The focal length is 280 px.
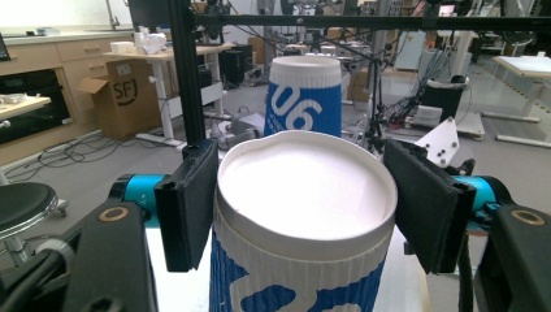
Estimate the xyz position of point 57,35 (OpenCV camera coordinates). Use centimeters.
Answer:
(-173.6, -95.6, 222.7)

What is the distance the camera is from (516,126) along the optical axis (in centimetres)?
279.2

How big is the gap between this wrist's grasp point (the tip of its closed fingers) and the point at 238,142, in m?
2.014

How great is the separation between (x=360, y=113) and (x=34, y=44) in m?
2.958

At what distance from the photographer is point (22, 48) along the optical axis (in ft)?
6.674

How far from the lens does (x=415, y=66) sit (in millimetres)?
5022

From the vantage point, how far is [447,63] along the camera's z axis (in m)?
2.685

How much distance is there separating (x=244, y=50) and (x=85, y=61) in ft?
8.260

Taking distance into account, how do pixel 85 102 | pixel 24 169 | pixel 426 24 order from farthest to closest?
pixel 85 102
pixel 24 169
pixel 426 24

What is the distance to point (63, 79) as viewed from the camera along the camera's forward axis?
7.569 ft

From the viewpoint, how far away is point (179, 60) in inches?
52.41

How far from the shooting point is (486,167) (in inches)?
80.55

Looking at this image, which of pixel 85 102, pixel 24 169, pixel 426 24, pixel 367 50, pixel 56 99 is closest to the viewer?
pixel 426 24

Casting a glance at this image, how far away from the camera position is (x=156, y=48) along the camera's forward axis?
2077 millimetres

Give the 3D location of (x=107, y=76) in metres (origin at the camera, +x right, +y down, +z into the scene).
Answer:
(-1.376, -0.651, 2.286)

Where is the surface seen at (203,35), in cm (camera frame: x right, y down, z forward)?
(-89.7, -148.6, 348.1)

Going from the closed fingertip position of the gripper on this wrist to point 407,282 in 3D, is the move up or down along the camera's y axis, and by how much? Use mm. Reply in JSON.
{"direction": "down", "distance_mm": 193}

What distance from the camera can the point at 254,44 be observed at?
4937 millimetres

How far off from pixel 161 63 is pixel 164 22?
84.3cm

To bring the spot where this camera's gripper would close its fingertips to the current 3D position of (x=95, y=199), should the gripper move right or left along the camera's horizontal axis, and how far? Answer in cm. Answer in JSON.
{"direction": "left", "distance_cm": 109.0}

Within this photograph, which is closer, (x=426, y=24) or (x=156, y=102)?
(x=426, y=24)

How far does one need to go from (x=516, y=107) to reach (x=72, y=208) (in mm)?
4462

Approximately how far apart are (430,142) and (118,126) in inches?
100.70

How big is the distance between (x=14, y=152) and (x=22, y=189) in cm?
146.0

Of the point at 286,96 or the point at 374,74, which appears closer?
the point at 286,96

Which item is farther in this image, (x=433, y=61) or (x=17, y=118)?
(x=433, y=61)

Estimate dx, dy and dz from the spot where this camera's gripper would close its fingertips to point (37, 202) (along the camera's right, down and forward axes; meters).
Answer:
(-0.841, 0.154, 0.860)
